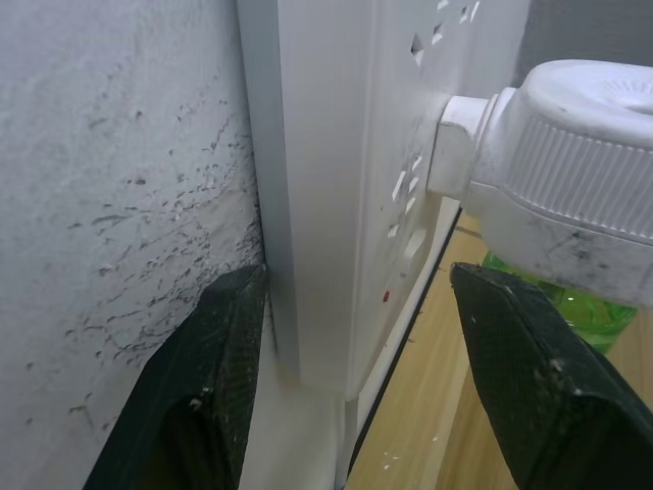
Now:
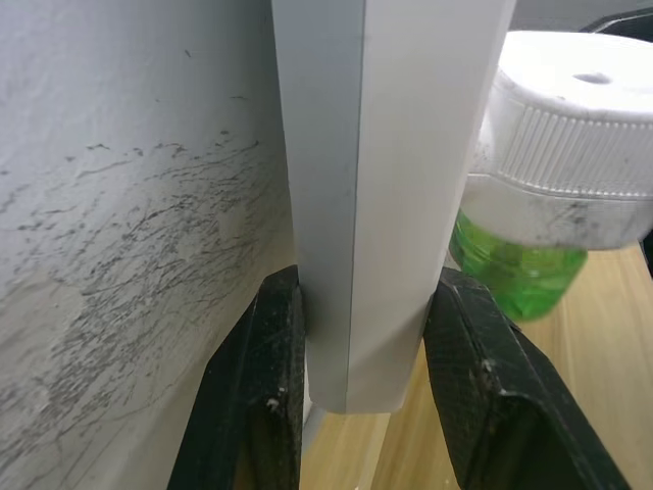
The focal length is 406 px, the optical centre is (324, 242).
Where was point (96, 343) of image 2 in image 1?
moved
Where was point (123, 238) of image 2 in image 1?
moved
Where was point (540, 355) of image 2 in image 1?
on the gripper
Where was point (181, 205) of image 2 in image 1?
moved
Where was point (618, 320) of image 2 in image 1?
out of view
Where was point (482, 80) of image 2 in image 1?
moved
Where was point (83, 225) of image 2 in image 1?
moved
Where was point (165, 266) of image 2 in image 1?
moved
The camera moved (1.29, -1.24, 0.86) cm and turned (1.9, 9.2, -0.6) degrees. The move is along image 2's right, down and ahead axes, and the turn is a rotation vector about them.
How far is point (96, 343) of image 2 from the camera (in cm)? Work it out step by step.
In image 1: it moved, so can't triangulate
Estimated depth ≈ 8.0 cm
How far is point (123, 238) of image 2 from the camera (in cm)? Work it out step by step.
In image 1: it moved, so can't triangulate
Estimated depth ≈ 7.8 cm
